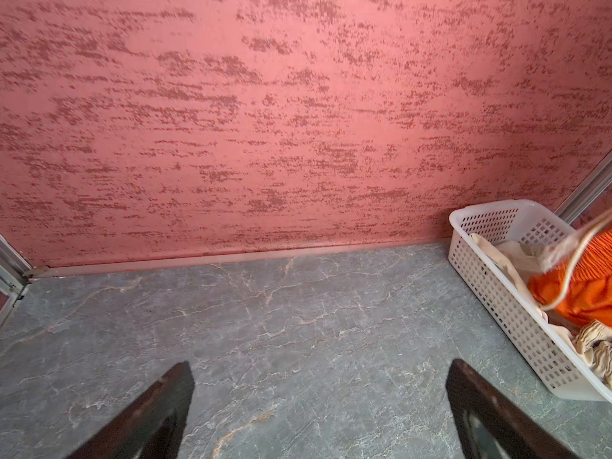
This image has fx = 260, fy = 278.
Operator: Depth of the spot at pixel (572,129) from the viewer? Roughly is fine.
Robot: 47 centimeters
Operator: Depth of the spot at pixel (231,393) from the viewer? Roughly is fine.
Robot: 36 centimeters
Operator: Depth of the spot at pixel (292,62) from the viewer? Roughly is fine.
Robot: 32 centimeters
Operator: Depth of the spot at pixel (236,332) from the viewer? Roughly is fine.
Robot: 42 centimeters
